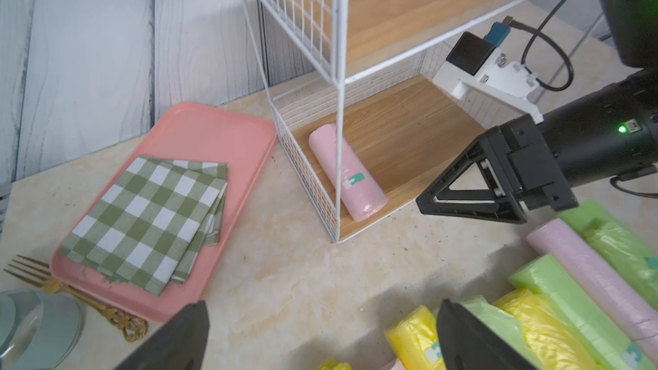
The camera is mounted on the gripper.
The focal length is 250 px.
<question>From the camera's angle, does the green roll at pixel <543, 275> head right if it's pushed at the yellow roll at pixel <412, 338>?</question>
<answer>No.</answer>
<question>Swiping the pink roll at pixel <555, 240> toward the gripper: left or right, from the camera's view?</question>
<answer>Left.</answer>
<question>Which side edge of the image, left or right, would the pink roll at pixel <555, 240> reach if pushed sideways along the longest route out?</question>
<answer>Left.</answer>
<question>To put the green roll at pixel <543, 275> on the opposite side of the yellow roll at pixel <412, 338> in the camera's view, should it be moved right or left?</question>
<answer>Left.</answer>
